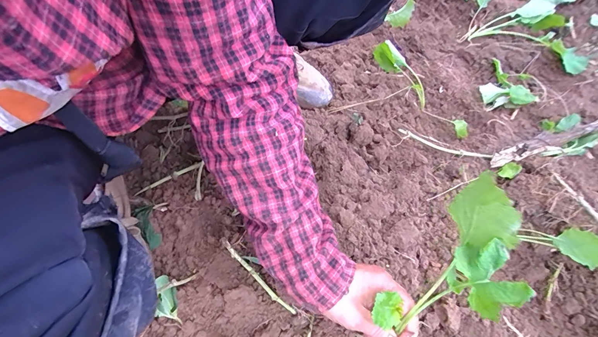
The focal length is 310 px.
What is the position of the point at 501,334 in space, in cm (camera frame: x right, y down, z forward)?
(26.4, 21.7, 40.5)

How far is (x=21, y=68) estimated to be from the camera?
13.9 centimetres

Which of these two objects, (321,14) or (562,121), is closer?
(321,14)

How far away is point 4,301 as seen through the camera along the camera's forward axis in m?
0.116

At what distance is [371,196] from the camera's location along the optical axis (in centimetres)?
46.0

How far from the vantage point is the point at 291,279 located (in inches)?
12.21

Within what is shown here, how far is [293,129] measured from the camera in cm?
30.5

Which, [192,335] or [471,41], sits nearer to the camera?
[192,335]

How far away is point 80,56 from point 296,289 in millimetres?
255

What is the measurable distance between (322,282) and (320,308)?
2.6 cm

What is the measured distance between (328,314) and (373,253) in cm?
14.0

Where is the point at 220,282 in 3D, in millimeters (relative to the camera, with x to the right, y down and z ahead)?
(-106, 155, 421)

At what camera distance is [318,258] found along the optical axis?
30.5 centimetres

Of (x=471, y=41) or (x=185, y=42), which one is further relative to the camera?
(x=471, y=41)

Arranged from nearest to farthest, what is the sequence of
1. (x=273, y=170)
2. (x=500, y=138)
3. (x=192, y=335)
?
(x=273, y=170) < (x=192, y=335) < (x=500, y=138)

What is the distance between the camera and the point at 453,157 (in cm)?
54.8

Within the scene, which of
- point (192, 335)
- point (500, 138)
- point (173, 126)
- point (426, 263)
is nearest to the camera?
point (192, 335)

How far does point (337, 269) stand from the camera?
30.8cm

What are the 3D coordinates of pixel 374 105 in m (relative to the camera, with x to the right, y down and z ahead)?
(0.146, -0.123, 0.603)

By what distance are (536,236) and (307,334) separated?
1.173 ft

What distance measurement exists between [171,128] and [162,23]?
32.7 centimetres

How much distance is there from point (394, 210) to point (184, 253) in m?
0.319

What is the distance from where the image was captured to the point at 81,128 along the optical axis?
0.237 metres
